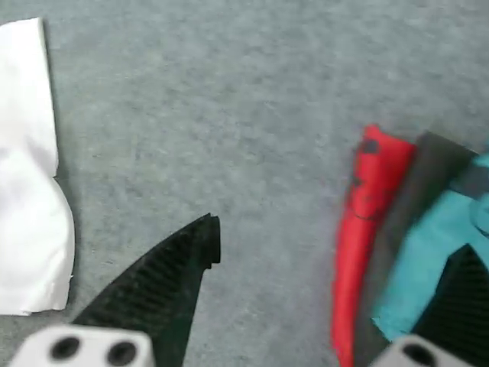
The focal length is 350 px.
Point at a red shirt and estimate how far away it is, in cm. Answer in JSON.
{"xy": [375, 199], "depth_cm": 21.8}
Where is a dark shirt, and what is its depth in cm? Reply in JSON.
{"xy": [421, 184], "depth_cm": 21.0}
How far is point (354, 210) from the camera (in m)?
0.222
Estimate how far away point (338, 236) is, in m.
0.237
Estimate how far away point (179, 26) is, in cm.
23.1
